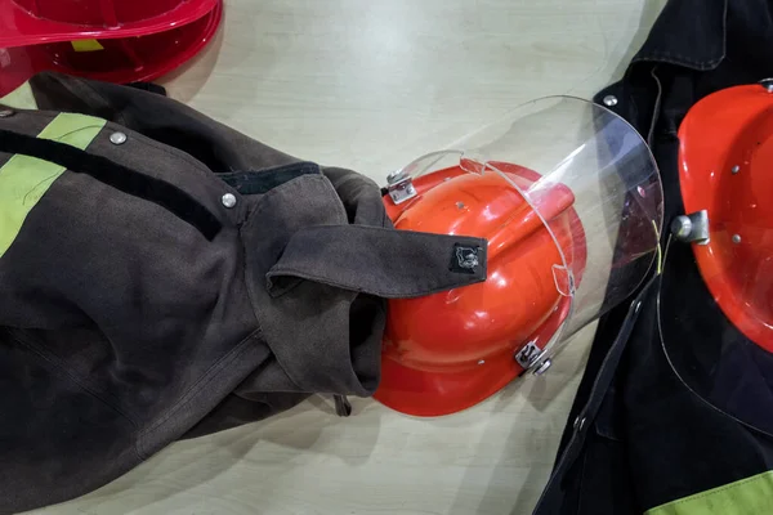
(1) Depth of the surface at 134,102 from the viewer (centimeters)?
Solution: 97.0 centimeters, roughly.
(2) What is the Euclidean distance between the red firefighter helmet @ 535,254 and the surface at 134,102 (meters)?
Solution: It comes to 0.431 meters.
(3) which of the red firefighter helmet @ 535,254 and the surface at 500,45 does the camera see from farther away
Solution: The surface at 500,45 is the more distant one.
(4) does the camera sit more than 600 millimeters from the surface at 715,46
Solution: Yes
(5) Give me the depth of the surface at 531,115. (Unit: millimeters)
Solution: Close to 1031 millimeters.
